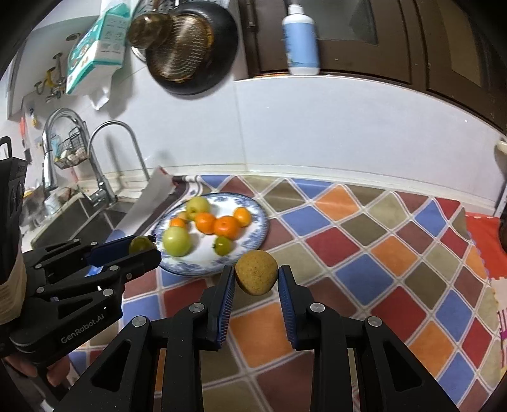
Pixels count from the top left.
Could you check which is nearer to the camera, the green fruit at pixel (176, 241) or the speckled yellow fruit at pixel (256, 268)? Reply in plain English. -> The speckled yellow fruit is closer to the camera.
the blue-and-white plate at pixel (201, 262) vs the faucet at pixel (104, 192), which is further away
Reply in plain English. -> My answer is the faucet.
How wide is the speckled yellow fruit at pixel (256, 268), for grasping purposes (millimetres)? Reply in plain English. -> 25 mm
